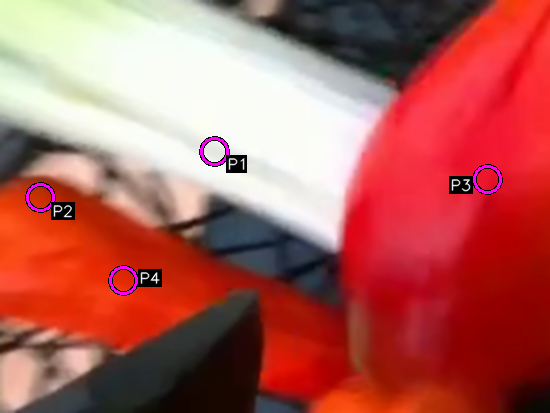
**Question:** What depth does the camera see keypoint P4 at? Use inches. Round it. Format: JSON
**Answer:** {"value_in": 8}

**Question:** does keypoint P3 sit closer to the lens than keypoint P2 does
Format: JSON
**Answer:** {"value": true}

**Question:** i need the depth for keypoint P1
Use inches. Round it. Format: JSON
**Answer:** {"value_in": 6}

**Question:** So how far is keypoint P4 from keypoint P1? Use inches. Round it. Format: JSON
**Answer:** {"value_in": 2}

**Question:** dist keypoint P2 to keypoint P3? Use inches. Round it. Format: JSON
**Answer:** {"value_in": 5}

